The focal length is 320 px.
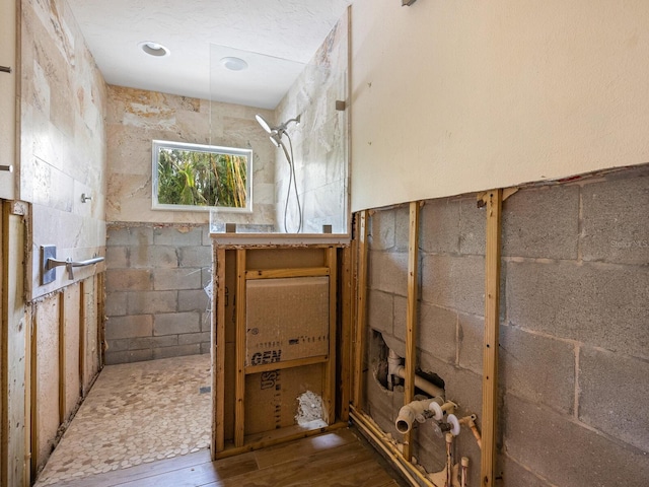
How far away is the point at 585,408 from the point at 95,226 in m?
3.09

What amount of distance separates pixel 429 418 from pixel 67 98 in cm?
262

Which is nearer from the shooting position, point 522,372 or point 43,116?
point 522,372

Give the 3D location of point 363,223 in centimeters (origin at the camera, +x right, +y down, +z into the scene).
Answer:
(23, -12, 189)

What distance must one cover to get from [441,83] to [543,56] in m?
0.41

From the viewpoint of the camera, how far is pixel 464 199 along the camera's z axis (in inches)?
48.3

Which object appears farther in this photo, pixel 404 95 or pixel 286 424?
pixel 286 424

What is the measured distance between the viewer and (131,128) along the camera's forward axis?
2.96 metres

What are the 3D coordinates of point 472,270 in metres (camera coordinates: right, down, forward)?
(0.56, 0.10, 1.20)

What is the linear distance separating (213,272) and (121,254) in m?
1.80

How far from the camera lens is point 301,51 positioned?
2.42m

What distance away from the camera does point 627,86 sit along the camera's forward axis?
0.73 meters

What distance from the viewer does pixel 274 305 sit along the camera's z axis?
1.79 metres

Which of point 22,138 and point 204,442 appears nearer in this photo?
point 22,138

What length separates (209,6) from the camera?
1.94m

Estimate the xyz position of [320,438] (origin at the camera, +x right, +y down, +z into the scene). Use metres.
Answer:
(-0.02, 1.14, 1.86)

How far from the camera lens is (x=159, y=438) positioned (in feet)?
6.13

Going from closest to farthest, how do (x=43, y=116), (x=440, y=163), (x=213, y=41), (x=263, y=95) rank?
(x=440, y=163) → (x=43, y=116) → (x=213, y=41) → (x=263, y=95)

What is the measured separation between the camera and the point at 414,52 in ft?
4.65

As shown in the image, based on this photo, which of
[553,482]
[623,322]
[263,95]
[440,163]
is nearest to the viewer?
[623,322]

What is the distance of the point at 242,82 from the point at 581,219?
2.55 metres

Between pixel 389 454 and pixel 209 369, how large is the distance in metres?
1.83

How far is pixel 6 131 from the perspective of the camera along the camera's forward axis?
1.27m
